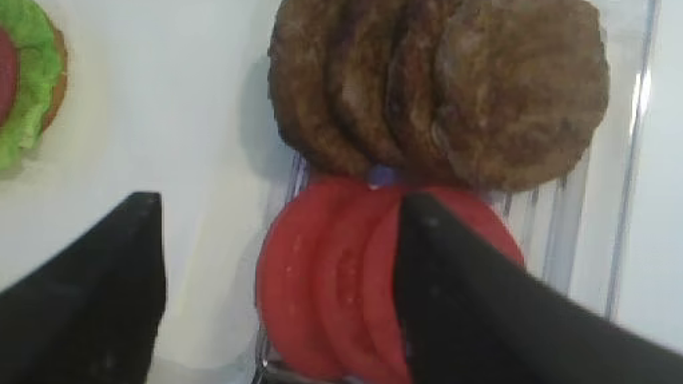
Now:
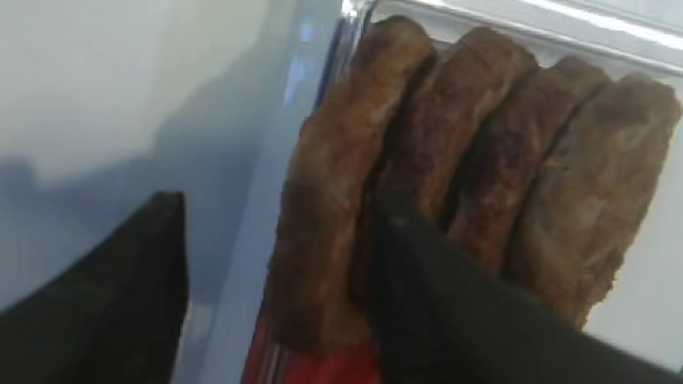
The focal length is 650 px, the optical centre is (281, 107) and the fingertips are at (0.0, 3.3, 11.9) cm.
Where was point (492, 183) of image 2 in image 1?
[406, 32]
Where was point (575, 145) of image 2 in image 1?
[464, 8]
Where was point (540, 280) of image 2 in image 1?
[447, 91]
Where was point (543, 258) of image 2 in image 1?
[444, 76]
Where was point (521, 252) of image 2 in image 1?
[434, 77]
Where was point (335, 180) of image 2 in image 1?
[294, 19]
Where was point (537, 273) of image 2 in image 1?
[444, 88]
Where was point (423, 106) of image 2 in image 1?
out of view
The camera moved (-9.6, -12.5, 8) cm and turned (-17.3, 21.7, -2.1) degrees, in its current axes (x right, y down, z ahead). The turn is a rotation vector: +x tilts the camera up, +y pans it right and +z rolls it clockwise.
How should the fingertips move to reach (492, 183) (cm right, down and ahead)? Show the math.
Same point in image 1: (406, 32)
Lens distortion: small
Without the rotation = (406, 32) rotated by (17.3, -21.7, 2.1) degrees = (162, -182)
Disparity in y = -182 - 183 = -365 px
Pixels from centre = -182 - 107 = -289 px
Depth = (focal length × move down - pixels from centre × move ahead) / disparity = (650 × (-12.5) - (-289) × 8) / (-365) = (-8125 - (-2312)) / (-365) = -5813 / (-365) = 15.9 cm
Right of the camera = (x - centre x) × depth / focal length = (492 - 281) × 15.9 / 650 = 5.2 cm
Down from the camera = (y - centre y) × depth / focal length = (183 - 107) × 15.9 / 650 = 1.9 cm
Offset = (right, down, depth) - fingertips = (5.2, 1.9, 15.9) - (0.0, 3.3, 11.9) = (5.2, -1.4, 4.0) cm
Is that point where the fingertips would close? no
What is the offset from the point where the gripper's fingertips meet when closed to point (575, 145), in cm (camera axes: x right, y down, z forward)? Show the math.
Same point in image 1: (464, 8)
Lens distortion: small
Without the rotation = (464, 8) rotated by (17.3, -21.7, 2.1) degrees = (224, -201)
Disparity in x = 224 - 575 = -351 px
Pixels from centre = 224 - 281 = -57 px
Depth = (focal length × move right - pixels from centre × move ahead) / disparity = (650 × (-9.6) - (-57) × 8) / (-351) = (-6240 - (-456)) / (-351) = -5784 / (-351) = 16.5 cm
Right of the camera = (x - centre x) × depth / focal length = (575 - 281) × 16.5 / 650 = 7.5 cm
Down from the camera = (y - centre y) × depth / focal length = (145 - 107) × 16.5 / 650 = 1.0 cm
Offset = (right, down, depth) - fingertips = (7.5, 1.0, 16.5) - (0.0, 3.3, 11.9) = (7.5, -2.3, 4.6) cm
Is that point where the fingertips would close? no
